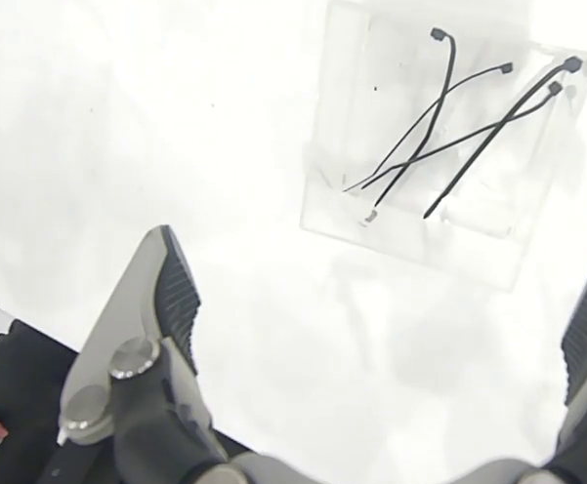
Which is closer: point (439, 89), point (510, 444)? Tell me briefly.
Pretty sure it's point (439, 89).

Which is closer: point (226, 141), point (405, 5)? Tell me briefly.
Pretty sure it's point (405, 5).

Which is closer: point (345, 440), point (285, 124)? Tell me briefly.
Pretty sure it's point (285, 124).

Looking at this photo, what's the depth of point (427, 231)? A rough figure will do. Tell me briefly.
It's about 203 millimeters away.

